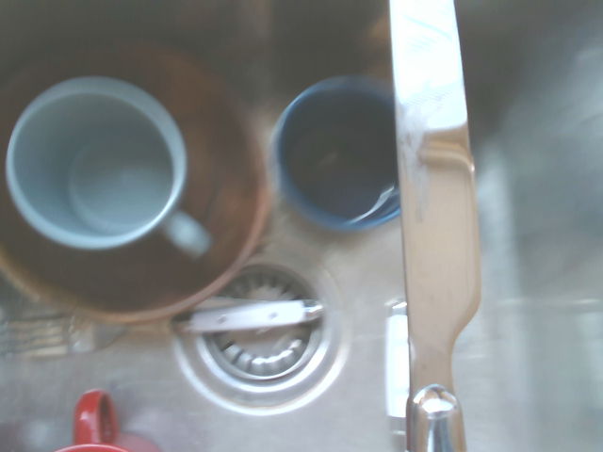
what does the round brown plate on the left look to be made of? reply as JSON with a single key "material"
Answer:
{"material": "wood"}
Can you tell how far the drain seen at x=255, y=344 is from the camera (centimeters)?
Answer:
41.1 cm
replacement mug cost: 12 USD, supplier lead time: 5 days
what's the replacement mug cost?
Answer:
12 USD
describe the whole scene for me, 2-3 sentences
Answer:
The view looks down into a metal sink holding a few dishes and some cutlery. A pale mug sits on a round brown plate at the left, a blue cup is next to it, and part of a red mug shows at the bottom left. A shiny knife runs down the right side close to the camera, and a round drain is near the lower middle.
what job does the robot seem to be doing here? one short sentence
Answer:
It seems to be clearing or sorting dishes and cutlery in a sink.
